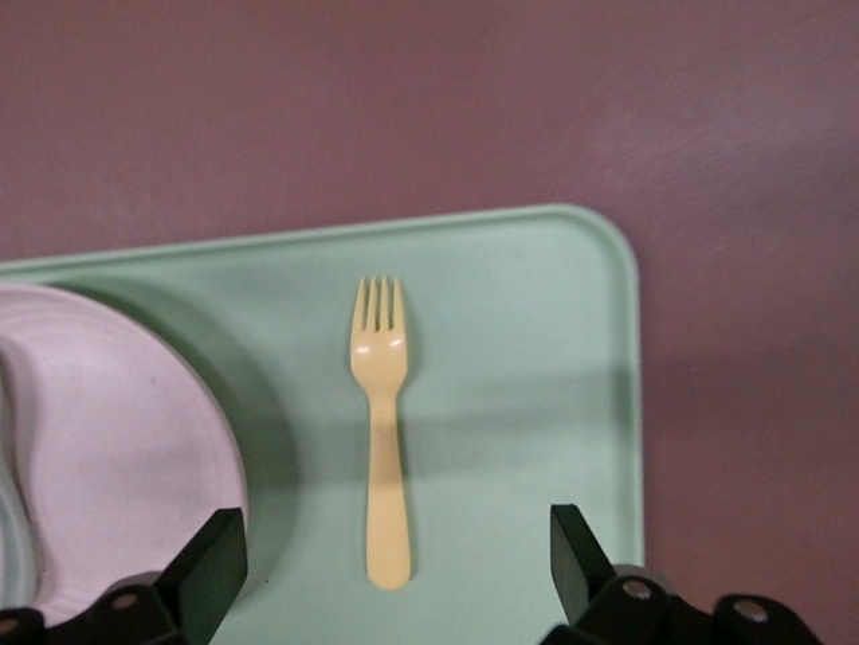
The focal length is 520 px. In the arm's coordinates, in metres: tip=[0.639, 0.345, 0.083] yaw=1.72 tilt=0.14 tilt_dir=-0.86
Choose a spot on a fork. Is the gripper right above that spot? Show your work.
Fork: at (383, 429)
Where the gripper would land: (427, 419)
Gap right in the image ≈ -0.021 m
Gap up in the image ≈ -0.003 m
Image right, in the arm's axes = (cos(yaw), sin(yaw)) = (cos(1.72), sin(1.72)) = (-0.149, 0.989)
Image up, in the arm's axes = (-sin(yaw), cos(yaw)) = (-0.989, -0.149)
Move = gap right * image right + gap up * image up = -0.021 * (-0.149, 0.989) + (-0.003) * (-0.989, -0.149) = (0.006, -0.020) m
Target = tip + move = (0.639, 0.345) + (0.006, -0.020) = (0.645, 0.325) m
Length of the move = sqrt(0.006^2 + (-0.020)^2) = 0.021 m
Lined up (within 0.02 m)? 0.021 >= 0.02, so no
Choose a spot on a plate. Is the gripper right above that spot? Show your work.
Plate: at (108, 429)
Where the gripper would land: (427, 419)
Gap right in the image ≈ -0.161 m
Gap up in the image ≈ -0.008 m
Image right, in the arm's axes = (cos(yaw), sin(yaw)) = (cos(1.72), sin(1.72)) = (-0.149, 0.989)
Image up, in the arm's axes = (-sin(yaw), cos(yaw)) = (-0.989, -0.149)
Move = gap right * image right + gap up * image up = -0.161 * (-0.149, 0.989) + (-0.008) * (-0.989, -0.149) = (0.032, -0.158) m
Target = tip + move = (0.639, 0.345) + (0.032, -0.158) = (0.671, 0.187) m
Length of the move = sqrt(0.032^2 + (-0.158)^2) = 0.161 m
Lined up (within 0.02 m)? 0.161 >= 0.02, so no
